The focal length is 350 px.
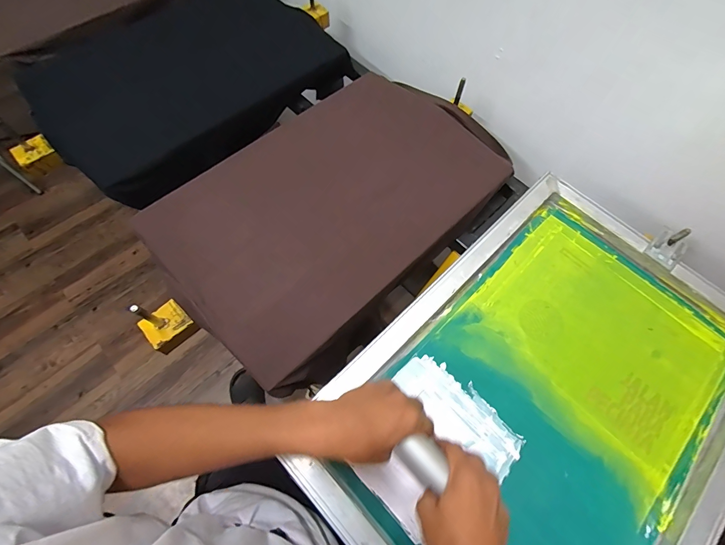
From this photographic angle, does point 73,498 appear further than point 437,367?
No

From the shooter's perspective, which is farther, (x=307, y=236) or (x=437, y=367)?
(x=307, y=236)

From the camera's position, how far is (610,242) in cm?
62.0

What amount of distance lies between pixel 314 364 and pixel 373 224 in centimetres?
26.5

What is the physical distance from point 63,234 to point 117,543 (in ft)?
5.792

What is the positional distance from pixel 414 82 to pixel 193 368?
1.269m

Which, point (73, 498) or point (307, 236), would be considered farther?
point (307, 236)

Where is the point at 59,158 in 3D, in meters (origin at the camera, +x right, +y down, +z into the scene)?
(-0.627, -0.236, 0.731)

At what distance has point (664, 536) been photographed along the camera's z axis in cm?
44.3

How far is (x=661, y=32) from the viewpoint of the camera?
0.609 metres

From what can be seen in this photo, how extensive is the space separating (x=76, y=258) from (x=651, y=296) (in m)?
1.993

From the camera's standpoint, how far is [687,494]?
1.506 feet

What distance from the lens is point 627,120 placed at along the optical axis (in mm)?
709

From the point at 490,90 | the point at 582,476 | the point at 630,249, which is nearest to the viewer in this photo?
the point at 582,476

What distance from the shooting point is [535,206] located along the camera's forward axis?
0.624 meters

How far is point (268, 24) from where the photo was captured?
3.211 feet

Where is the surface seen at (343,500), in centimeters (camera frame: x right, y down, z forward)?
(-2.3, 28.1, 43.1)

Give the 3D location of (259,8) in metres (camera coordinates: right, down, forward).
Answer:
(-0.295, -0.755, 1.003)

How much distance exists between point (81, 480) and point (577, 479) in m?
0.554

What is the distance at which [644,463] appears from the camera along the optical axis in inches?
18.66

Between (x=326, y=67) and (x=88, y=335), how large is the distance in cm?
134.3

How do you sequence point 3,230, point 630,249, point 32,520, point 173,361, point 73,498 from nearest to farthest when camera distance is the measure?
point 32,520
point 73,498
point 630,249
point 173,361
point 3,230

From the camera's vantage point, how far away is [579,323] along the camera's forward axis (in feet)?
1.820
